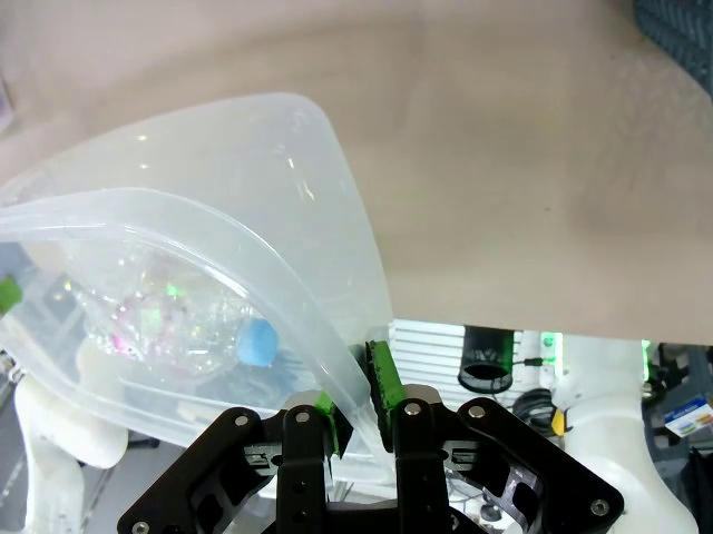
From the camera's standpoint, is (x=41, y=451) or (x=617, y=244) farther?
(x=41, y=451)

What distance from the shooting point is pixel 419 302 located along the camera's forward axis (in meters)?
0.40

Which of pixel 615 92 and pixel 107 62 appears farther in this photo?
pixel 107 62

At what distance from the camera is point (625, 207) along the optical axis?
262mm

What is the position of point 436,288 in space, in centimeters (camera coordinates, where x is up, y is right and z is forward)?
(-1.3, 7.5, 37.9)

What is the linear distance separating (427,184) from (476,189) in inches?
1.50

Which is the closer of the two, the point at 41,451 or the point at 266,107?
the point at 266,107

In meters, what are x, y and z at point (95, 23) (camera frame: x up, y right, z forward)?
(0.228, -0.237, 0.258)

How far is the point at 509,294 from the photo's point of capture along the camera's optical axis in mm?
358

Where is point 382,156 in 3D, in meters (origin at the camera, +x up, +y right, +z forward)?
(0.090, 0.020, 0.296)

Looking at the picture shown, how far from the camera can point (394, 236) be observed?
349mm

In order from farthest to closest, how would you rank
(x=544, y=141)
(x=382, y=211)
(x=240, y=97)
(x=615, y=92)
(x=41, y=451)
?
(x=41, y=451), (x=382, y=211), (x=240, y=97), (x=544, y=141), (x=615, y=92)

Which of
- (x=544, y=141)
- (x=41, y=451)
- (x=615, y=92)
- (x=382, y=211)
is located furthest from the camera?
(x=41, y=451)

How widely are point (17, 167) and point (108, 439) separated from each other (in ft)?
1.48

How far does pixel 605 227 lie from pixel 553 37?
15.6 centimetres

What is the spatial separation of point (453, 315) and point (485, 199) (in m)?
0.14

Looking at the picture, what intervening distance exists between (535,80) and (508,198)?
0.10m

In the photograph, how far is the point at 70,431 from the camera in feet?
1.67

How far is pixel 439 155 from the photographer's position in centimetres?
28.3

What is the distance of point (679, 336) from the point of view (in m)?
0.33

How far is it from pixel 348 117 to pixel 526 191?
0.14 metres

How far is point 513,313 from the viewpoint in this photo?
0.38 meters

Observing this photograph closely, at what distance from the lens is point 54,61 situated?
0.963ft
